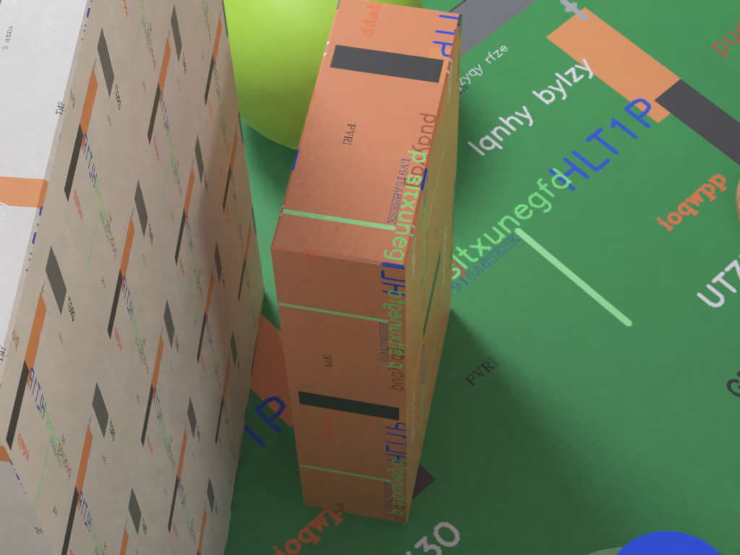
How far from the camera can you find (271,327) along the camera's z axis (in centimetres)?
61.7

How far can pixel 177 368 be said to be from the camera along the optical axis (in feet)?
1.49

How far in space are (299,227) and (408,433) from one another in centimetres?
10.8

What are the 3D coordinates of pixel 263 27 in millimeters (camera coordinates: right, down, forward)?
(-39, -90, 603)

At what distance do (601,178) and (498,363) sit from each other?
0.304 feet

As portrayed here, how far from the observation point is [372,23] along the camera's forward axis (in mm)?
478

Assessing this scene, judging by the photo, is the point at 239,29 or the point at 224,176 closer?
the point at 224,176

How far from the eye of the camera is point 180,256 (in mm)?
447

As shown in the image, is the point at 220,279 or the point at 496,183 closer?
the point at 220,279

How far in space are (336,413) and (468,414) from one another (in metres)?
0.10

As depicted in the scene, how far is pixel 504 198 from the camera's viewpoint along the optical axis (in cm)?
64.5

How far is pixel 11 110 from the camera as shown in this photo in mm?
316

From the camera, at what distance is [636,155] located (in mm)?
655

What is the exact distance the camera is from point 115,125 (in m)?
0.36

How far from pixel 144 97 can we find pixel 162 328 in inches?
2.69

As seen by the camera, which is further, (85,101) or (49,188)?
(85,101)

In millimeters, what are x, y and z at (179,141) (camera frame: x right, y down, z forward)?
(-50, -36, 434)

